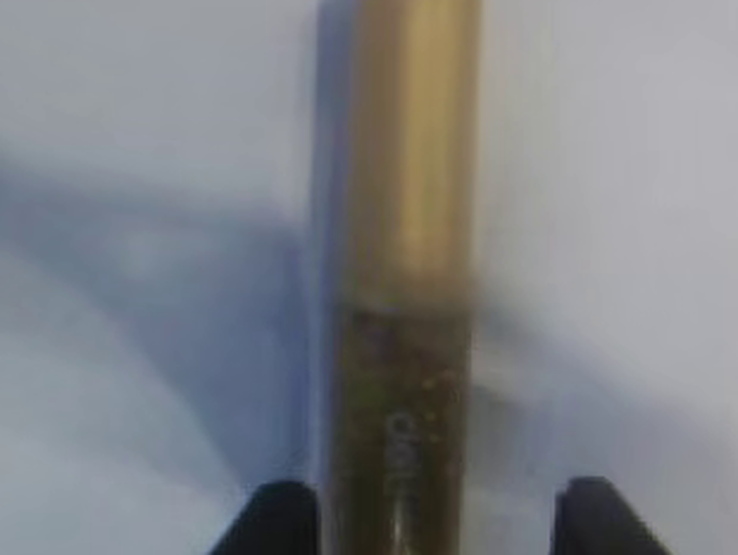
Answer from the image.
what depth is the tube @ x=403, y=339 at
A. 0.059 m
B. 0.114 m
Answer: B.
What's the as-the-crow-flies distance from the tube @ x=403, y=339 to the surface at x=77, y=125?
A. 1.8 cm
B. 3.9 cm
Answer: B.
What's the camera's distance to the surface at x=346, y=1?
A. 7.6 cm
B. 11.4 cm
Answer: B.
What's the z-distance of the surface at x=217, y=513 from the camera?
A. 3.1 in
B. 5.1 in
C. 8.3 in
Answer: B.
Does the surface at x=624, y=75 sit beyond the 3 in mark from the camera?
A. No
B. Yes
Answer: B.
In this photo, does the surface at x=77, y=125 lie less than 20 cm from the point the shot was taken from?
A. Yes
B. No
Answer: A.
